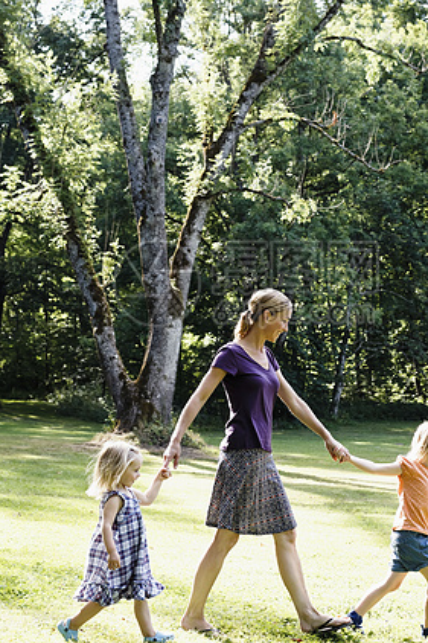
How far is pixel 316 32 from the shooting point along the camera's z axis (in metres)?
18.8

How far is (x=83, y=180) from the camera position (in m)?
18.2

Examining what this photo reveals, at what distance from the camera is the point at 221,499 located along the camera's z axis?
5.41 m

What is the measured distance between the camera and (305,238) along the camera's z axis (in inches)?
1052

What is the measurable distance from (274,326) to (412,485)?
4.53 ft

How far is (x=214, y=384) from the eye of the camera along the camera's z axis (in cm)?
543

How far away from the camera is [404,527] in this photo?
548 centimetres

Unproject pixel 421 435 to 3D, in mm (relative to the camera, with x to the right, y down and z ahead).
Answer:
(1385, 758, 5656)

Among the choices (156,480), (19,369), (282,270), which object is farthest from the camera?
(19,369)

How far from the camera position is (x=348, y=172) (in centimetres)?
2823

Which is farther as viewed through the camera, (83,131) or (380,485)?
(83,131)

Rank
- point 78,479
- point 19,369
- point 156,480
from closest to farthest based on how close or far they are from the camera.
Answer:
1. point 156,480
2. point 78,479
3. point 19,369

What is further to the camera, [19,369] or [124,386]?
[19,369]

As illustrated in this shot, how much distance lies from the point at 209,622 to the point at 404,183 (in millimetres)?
27088

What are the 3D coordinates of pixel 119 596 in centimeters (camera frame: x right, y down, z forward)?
(-54, 159, 501)

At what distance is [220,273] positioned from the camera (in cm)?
2808

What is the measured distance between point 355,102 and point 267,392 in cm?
2401

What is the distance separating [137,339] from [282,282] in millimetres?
5511

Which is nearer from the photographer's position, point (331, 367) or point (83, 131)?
point (83, 131)

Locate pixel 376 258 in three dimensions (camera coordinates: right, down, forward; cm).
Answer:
(594, -230, 3063)

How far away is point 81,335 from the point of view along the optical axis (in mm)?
31890

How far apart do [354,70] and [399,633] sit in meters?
25.7

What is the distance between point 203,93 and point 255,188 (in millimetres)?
2549
